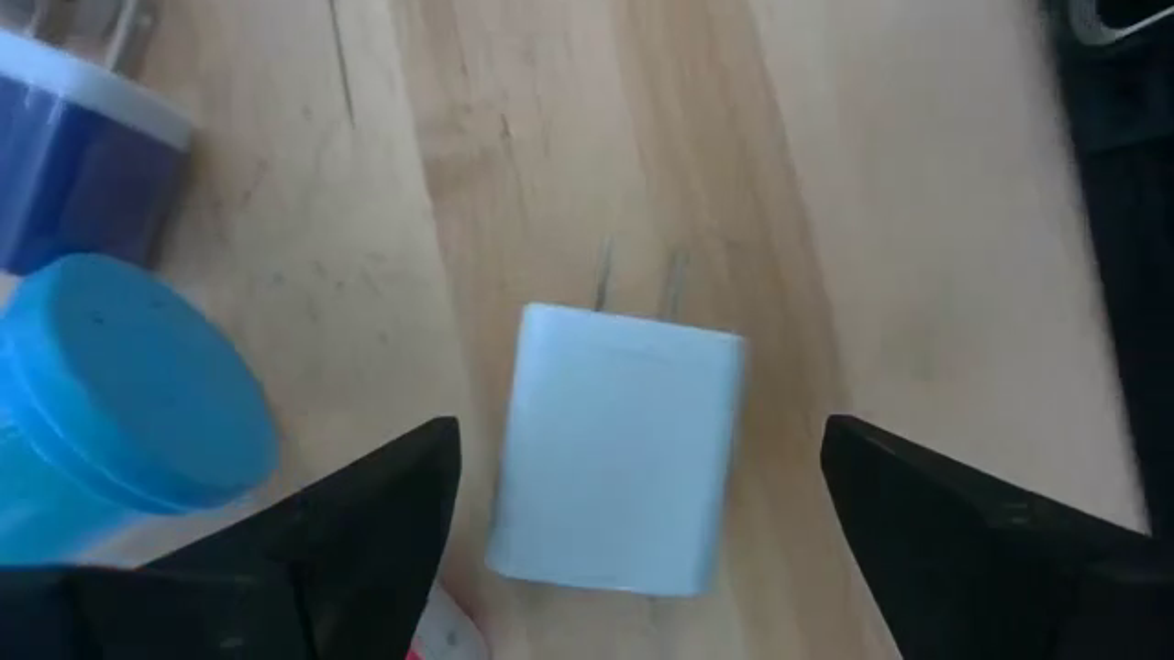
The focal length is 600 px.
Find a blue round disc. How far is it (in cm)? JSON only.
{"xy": [110, 396], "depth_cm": 8.0}
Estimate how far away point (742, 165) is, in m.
0.129
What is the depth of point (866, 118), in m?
0.132
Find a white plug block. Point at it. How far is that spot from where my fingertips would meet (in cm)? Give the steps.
Where the fingertips would meet: pixel (647, 439), depth ≈ 11.0 cm
White plug block: pixel (615, 451), depth ≈ 9.9 cm
Forward = object depth − fingertip depth = 9.9 − 11.0 = -1.1 cm
Right of the fingertips ≈ -0.6 cm
Down from the fingertips ≈ 0.0 cm
Distance = √(forward² + right² + down²) = √((-1.1)² + (-0.6)² + 0.0²) = 1.3 cm
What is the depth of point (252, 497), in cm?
11.8
